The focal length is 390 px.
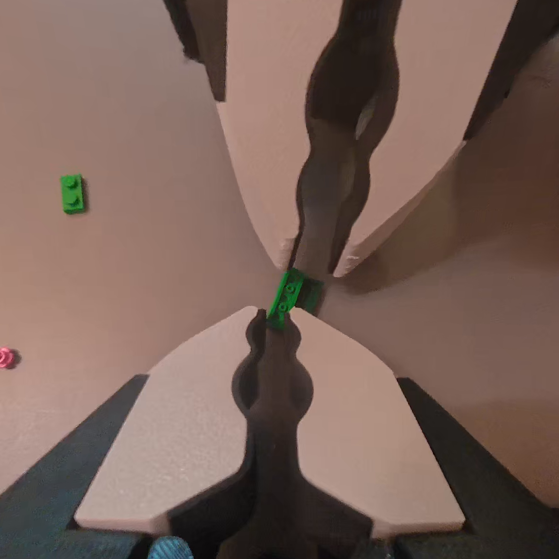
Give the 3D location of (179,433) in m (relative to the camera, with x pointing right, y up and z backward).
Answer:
(-0.020, -0.032, -0.074)

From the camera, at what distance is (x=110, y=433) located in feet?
0.243

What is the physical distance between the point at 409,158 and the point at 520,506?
0.296 ft

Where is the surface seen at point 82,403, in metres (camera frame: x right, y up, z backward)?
(-0.072, -0.047, -0.138)

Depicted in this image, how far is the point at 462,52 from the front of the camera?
0.105 meters

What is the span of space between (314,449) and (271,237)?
0.076 meters

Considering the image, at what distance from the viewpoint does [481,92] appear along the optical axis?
109mm

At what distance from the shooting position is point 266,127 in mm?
112

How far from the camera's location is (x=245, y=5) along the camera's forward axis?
0.100 m

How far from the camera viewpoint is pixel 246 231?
17.0 cm

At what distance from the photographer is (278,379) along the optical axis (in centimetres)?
14.5

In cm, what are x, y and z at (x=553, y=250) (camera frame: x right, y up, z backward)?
(11.9, 1.0, -17.5)

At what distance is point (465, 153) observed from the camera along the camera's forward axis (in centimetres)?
19.2

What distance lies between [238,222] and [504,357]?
0.401ft

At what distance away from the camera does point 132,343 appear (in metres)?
0.148
